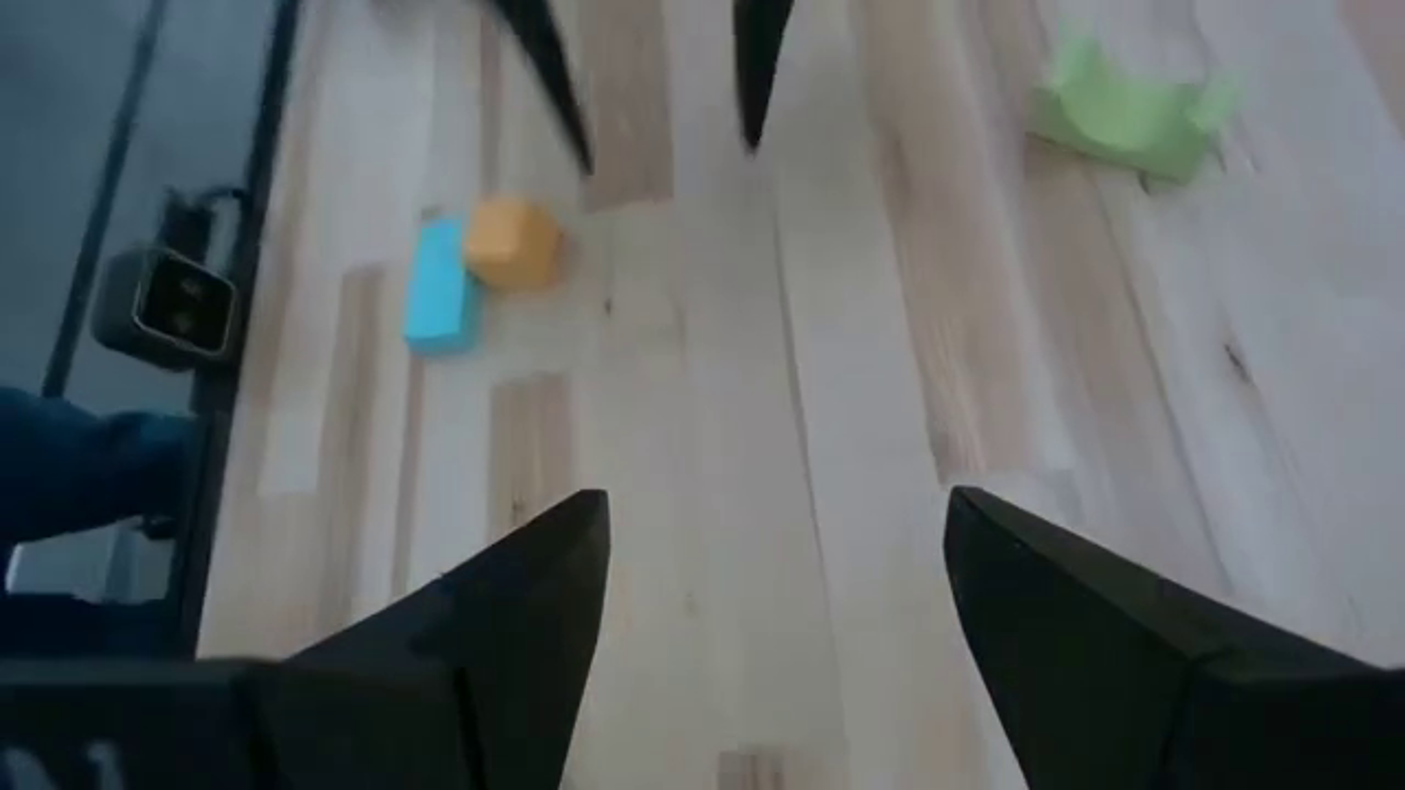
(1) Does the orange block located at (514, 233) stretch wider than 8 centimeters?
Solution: no
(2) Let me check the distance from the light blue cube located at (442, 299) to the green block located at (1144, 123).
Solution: 28.8 centimeters
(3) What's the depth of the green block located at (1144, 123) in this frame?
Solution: 25.6 centimeters
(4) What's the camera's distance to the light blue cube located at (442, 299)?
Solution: 31.2 centimeters
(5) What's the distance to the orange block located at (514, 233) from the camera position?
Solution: 29.6 centimeters
